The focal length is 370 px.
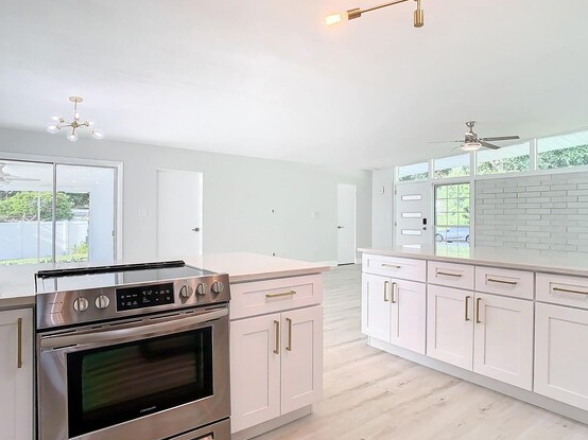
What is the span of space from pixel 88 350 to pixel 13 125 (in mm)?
4759

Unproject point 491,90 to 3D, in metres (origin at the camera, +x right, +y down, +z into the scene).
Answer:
(1.99, -1.30, 3.74)

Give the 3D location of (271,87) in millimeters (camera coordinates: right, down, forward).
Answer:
(-216, -1264, 3577)

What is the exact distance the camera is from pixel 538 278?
2112 millimetres

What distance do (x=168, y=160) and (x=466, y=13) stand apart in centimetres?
506

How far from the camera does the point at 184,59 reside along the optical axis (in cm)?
297

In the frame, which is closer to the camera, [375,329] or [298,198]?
[375,329]

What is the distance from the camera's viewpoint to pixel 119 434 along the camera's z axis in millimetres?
1412

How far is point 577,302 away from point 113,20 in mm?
3192

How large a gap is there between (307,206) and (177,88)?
4894 millimetres

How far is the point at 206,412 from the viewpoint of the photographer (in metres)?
1.63

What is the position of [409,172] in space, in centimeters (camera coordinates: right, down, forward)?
(261, -107, 838)

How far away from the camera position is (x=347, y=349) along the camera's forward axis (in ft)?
10.4

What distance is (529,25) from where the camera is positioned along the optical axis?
2.52m

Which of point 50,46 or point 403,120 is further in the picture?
point 403,120

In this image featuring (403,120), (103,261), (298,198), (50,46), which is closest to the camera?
(103,261)

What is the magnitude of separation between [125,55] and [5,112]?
2.40 m

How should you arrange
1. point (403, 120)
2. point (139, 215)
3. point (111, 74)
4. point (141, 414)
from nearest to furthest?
point (141, 414) → point (111, 74) → point (403, 120) → point (139, 215)

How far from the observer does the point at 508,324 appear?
223cm

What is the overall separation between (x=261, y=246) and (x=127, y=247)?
2.54m

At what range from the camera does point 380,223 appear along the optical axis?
9024 mm

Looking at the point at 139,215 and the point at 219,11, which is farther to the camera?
the point at 139,215

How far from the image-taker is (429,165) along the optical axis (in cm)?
788
